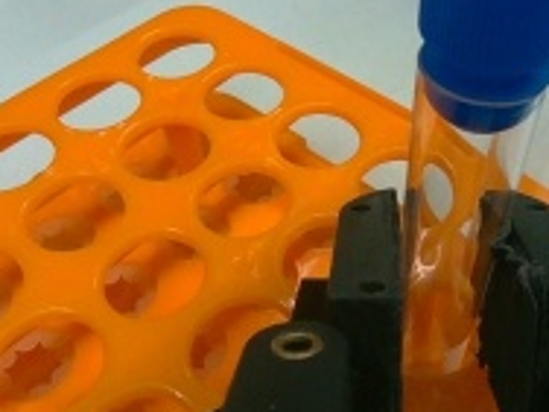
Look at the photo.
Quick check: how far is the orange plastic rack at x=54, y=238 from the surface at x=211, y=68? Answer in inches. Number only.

2.1

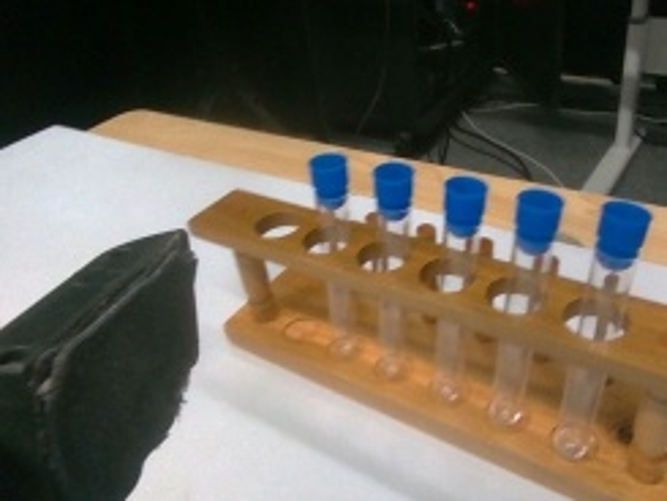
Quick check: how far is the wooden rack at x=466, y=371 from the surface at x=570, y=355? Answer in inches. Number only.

3.6

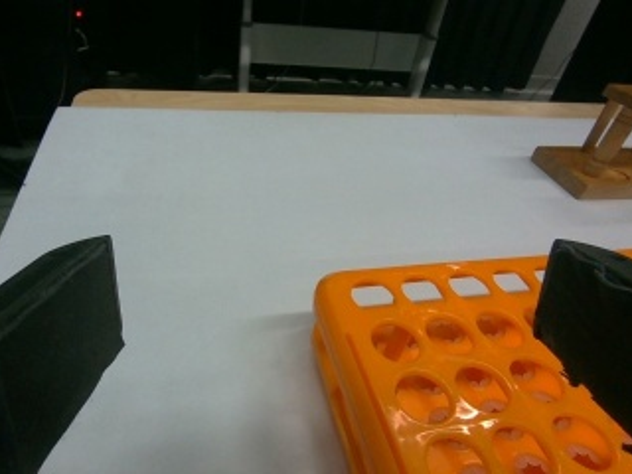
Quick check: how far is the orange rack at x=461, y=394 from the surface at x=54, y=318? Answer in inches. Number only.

5.1

